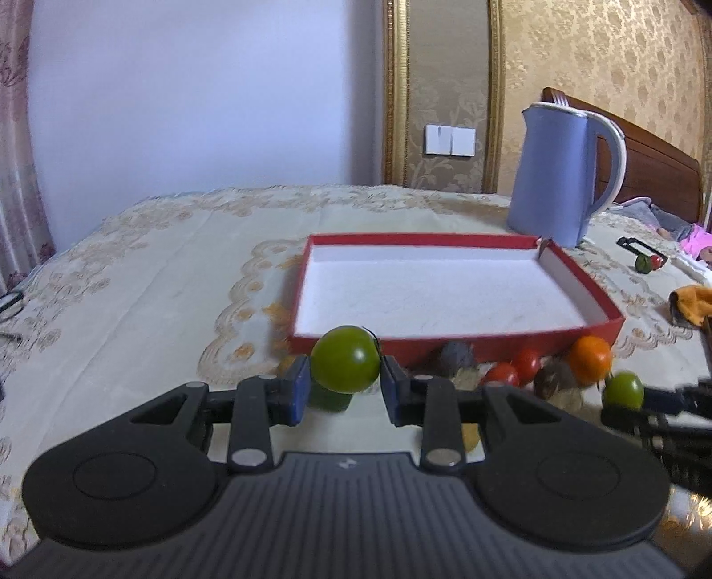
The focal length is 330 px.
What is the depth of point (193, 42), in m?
0.720
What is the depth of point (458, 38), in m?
0.768
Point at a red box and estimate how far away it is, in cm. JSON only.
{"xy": [505, 294], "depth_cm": 33.5}
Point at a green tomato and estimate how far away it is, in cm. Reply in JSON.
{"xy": [345, 356], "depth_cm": 14.4}
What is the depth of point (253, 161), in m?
0.940
